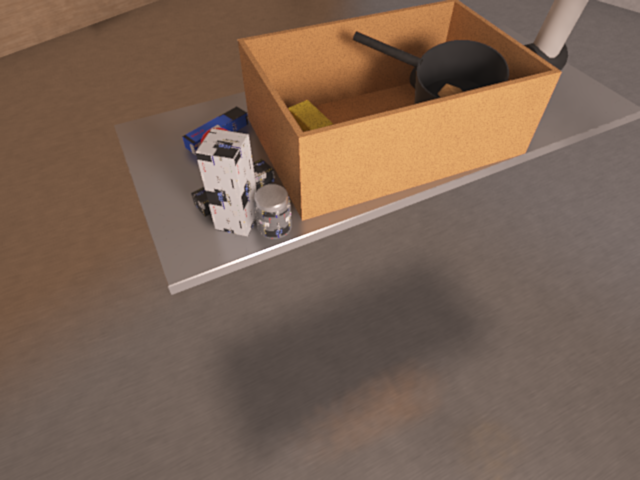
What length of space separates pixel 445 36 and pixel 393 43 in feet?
0.548

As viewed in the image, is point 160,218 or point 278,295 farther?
point 278,295

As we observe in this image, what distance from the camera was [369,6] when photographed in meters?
3.232

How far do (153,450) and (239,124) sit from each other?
96.2 cm

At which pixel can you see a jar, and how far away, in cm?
(272, 211), 87.4 cm

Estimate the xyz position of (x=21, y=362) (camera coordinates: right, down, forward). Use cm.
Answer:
(-98.1, 40.3, 147.4)

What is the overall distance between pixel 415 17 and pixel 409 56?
0.694ft

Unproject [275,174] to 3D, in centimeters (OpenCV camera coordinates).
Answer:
(-10.6, -15.6, 107.1)

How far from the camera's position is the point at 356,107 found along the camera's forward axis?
124.5 cm

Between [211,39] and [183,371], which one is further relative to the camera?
[211,39]

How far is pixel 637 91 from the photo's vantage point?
8.312 ft

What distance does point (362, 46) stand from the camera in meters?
1.173

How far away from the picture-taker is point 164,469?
1.270m

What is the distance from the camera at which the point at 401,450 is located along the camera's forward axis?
1306mm

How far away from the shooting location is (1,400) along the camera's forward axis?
139.4cm

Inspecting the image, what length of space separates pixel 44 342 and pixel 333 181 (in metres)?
1.225

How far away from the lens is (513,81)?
93.2 cm

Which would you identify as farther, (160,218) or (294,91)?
(294,91)
